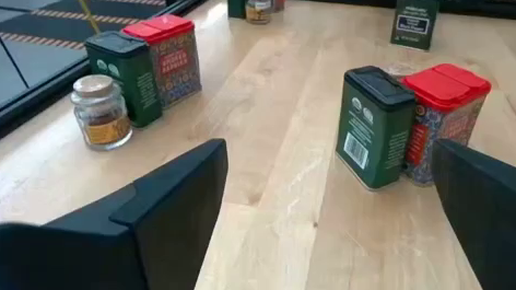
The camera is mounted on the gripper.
Q1. Should someone who says the small jar at (96, 95) appears left of the gripper in the wrist camera view be corrected?
A1. No

Q2. Cropping away the half of the image with the small jar at (96, 95), which half would be kept, right or left?
A2. Right

Q3. To group a napkin with the green tin at (377, 105), which side of the photo, left or right, should it be placed on?
A3. Right

